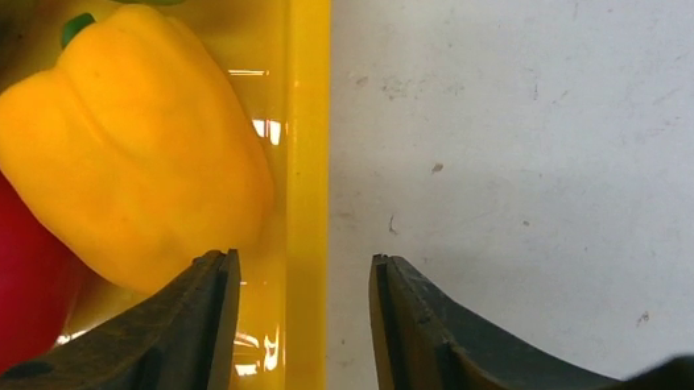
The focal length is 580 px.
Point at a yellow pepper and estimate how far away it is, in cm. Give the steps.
Position in the image: (126, 142)
Opposite edges: (31, 209), (236, 97)
Size in the image = √((236 - 31)² + (209 - 97)²) = 234 px
Physical size ≈ 6.7 cm
Distance = focal length × physical size / size in the image = 580 × 6.7 / 234 = 16.6 cm
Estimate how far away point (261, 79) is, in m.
0.218
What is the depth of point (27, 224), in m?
0.171
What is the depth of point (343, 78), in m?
0.228
